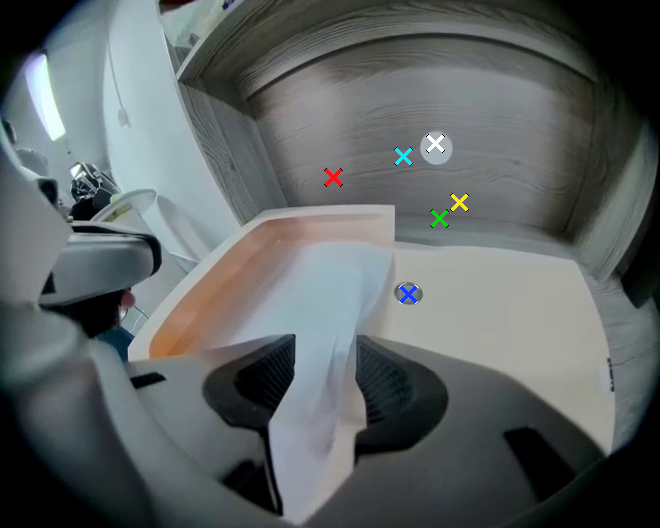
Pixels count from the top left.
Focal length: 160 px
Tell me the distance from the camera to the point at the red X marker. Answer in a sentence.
Along the camera's viewing axis, the point at the red X marker is 0.270 metres out.
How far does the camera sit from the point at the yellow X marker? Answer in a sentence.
The point at the yellow X marker lies at roughly 0.206 metres from the camera.
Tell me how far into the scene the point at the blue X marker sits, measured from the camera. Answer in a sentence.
The distance from the camera to the point at the blue X marker is 0.151 metres.
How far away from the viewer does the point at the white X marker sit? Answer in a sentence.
The z-distance from the camera to the point at the white X marker is 0.167 metres.
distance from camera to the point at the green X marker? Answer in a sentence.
Judging by eye, the point at the green X marker is 0.235 metres from the camera.
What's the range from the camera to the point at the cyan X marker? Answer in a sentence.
The point at the cyan X marker sits 0.199 metres from the camera.
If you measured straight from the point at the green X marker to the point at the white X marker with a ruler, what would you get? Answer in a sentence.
A string stretched from the point at the green X marker to the point at the white X marker would measure 0.123 metres.
